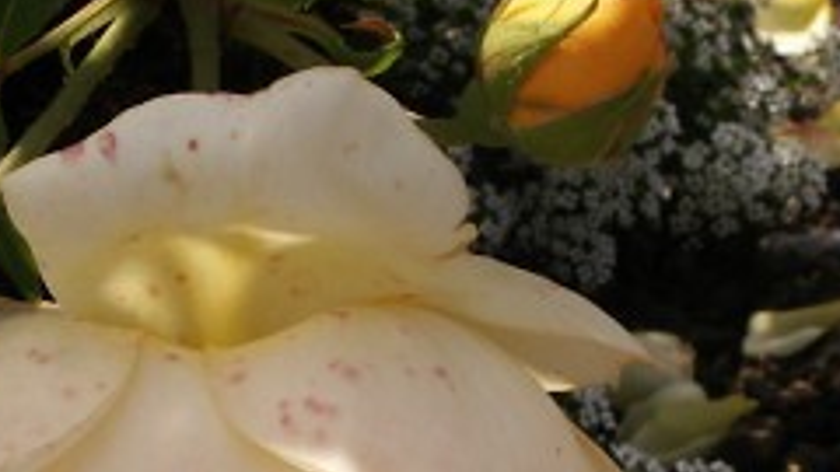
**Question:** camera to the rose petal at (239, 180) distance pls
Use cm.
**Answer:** approximately 39cm

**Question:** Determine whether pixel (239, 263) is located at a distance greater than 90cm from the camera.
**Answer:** no

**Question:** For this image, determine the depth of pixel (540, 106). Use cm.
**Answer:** approximately 43cm

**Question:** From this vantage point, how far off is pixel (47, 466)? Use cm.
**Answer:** approximately 39cm

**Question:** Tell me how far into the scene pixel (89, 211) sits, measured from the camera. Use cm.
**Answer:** approximately 39cm

